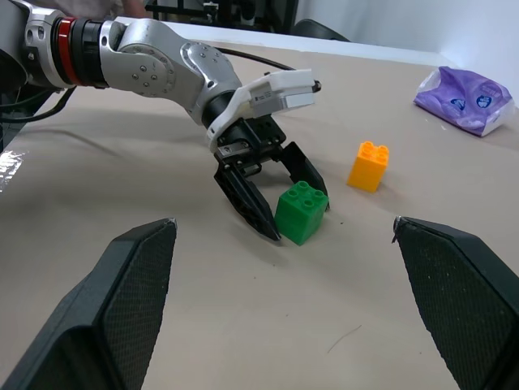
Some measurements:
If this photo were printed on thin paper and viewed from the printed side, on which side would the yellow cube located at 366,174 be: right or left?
right

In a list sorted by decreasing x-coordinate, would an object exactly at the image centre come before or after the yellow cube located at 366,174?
after

